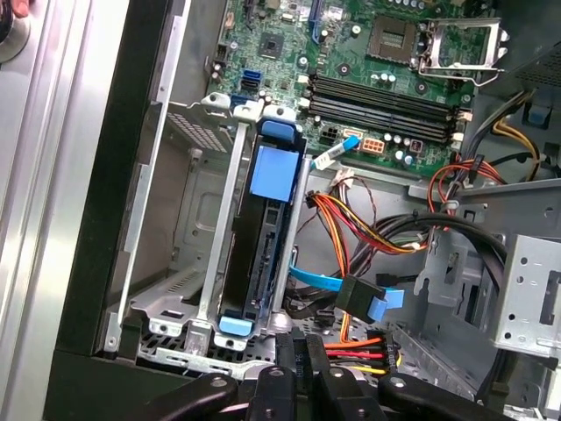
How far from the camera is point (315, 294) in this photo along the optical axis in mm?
266

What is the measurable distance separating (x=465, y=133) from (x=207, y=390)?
0.329 m

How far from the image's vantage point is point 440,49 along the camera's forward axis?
0.323 meters

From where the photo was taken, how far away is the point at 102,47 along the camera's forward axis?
33.9 cm

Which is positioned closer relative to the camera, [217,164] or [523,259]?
[523,259]

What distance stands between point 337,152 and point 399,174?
0.295 feet

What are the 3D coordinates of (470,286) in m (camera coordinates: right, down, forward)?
(0.180, 0.068, 0.327)

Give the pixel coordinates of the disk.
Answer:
(264, 254)

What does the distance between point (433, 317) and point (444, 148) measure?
156 millimetres

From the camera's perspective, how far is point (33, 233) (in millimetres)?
338

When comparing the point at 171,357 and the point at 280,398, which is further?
the point at 171,357

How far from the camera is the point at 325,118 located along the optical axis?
321mm

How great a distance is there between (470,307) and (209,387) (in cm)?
30.3

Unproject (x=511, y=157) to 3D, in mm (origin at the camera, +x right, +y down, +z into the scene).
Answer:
(223, -56, 332)

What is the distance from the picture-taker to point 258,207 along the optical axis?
0.186m

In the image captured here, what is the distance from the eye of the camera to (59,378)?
16.5 centimetres

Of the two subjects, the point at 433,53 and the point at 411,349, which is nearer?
the point at 411,349

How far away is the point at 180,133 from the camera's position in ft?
0.863
